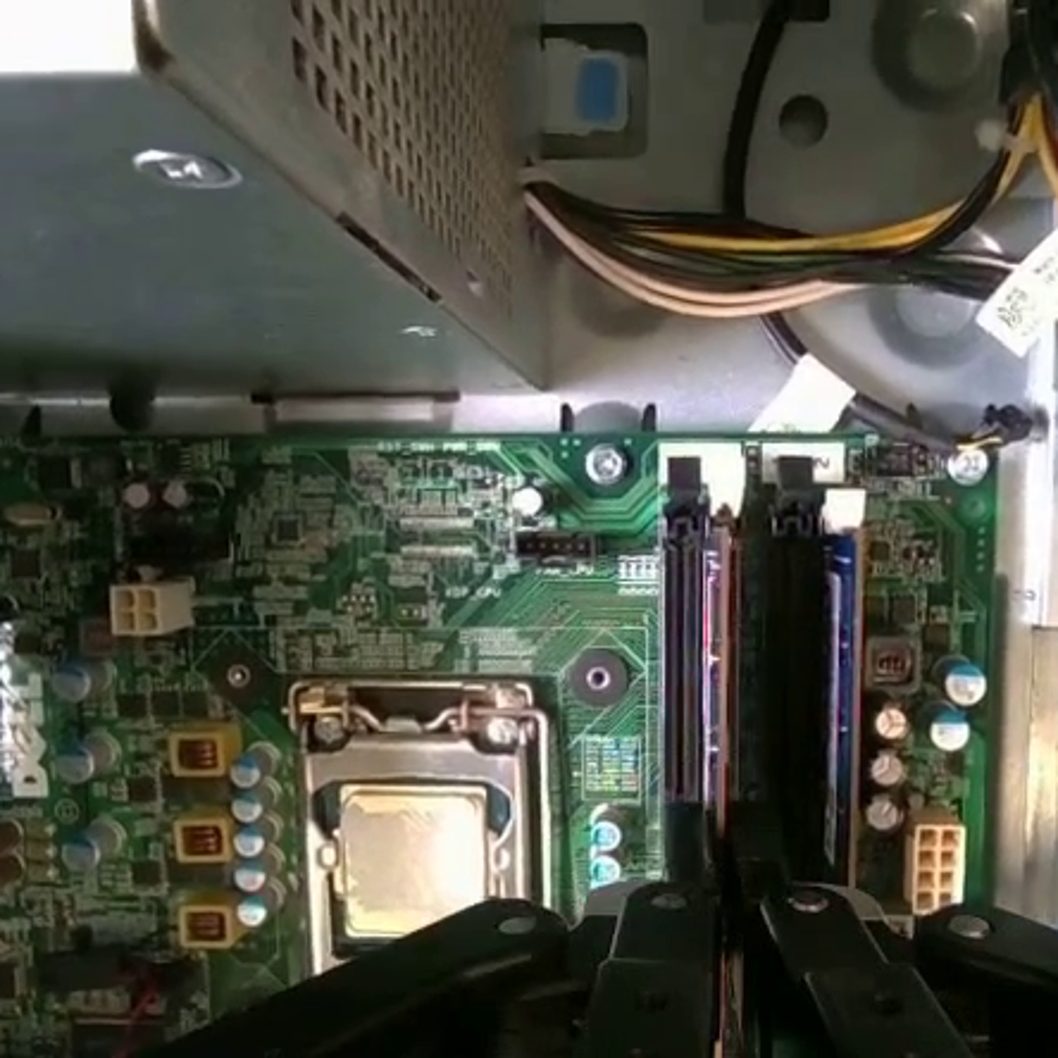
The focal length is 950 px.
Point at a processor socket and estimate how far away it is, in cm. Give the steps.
Location: (425, 808)
Endpoints: (307, 828), (549, 805)
Size in pixels = sqrt((549 - 307)^2 + (828 - 805)^2) = 243 px
Real size ≈ 5.0 cm
Distance = focal length * real size / size in pixels = 950 * 5.0 / 243 = 19.5 cm
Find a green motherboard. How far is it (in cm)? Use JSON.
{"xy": [156, 642], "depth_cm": 19.5}
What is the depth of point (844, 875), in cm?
18.1
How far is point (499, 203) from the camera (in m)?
0.143
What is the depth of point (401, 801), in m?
0.192
